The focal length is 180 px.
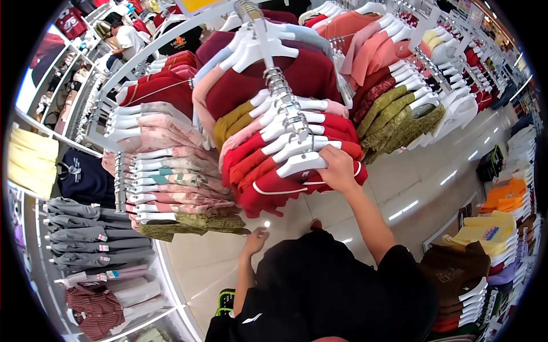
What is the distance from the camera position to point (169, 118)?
0.46 meters

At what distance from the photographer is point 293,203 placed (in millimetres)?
1493

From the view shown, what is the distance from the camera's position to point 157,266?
1508 mm

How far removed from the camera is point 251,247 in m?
0.55

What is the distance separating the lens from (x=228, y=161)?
50.8cm

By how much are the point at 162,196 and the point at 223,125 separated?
0.31 meters

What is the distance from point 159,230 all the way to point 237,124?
57.3 cm

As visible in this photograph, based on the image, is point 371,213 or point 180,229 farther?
point 180,229

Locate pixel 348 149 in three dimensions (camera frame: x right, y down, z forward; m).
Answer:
(0.206, -0.072, 0.496)

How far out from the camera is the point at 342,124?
53.7cm

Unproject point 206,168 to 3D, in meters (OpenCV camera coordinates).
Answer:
(-0.280, -0.019, 0.645)

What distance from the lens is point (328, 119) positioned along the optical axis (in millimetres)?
522

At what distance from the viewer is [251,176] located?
498mm

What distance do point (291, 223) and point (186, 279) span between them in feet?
5.02

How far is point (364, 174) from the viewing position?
0.48 metres

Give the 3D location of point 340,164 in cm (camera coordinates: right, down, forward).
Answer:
(14.5, -2.1, 39.9)

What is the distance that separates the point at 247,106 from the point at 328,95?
28.4 cm

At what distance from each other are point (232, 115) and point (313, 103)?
0.820ft

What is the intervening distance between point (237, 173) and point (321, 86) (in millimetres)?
379
